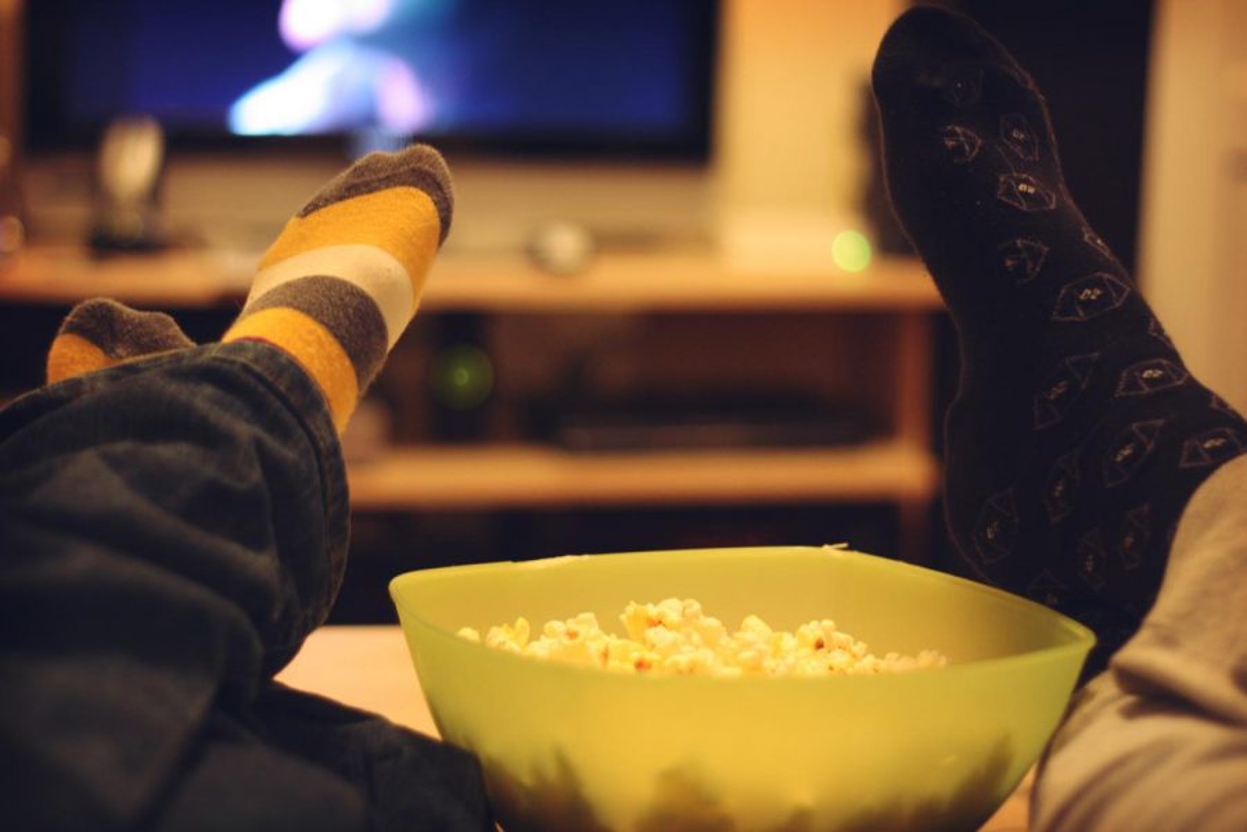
The z-distance from the camera to the electronic device on shelf is nine feet.
The speaker at pixel x=129, y=186 is at a depth of nine feet.
From the lens, point x=852, y=441 is about nine feet away.
The estimated depth of point x=1084, y=526 from the camera is four feet.
Judging by eye, point x=858, y=510 is nine feet from the camera.
Relative to the camera, point x=843, y=523 sits at a depth of nine feet.
